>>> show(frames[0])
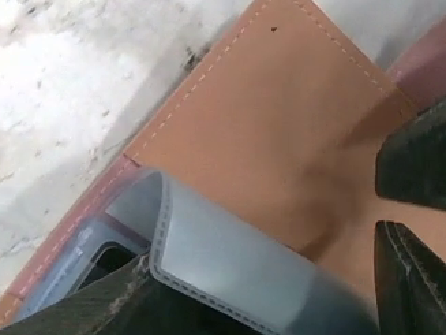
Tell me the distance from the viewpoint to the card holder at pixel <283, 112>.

Around 15.0 cm

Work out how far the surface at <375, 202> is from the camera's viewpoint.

Around 16.1 cm

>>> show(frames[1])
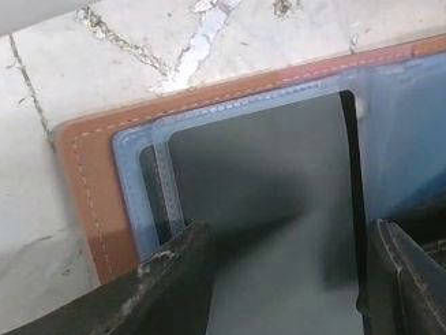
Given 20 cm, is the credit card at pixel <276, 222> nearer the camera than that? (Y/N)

Y

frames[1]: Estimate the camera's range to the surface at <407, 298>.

Around 9.3 cm

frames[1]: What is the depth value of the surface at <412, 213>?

Around 17.4 cm

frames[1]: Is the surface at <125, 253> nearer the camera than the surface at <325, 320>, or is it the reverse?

The surface at <125, 253>

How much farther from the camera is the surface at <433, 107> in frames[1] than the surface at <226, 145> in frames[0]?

2.8 cm

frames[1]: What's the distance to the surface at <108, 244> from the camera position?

Around 15.5 cm

